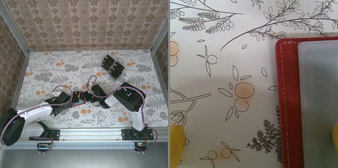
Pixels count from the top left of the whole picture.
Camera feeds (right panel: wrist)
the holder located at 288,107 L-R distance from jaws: 1.9 cm right
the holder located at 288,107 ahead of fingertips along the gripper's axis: 0.6 cm
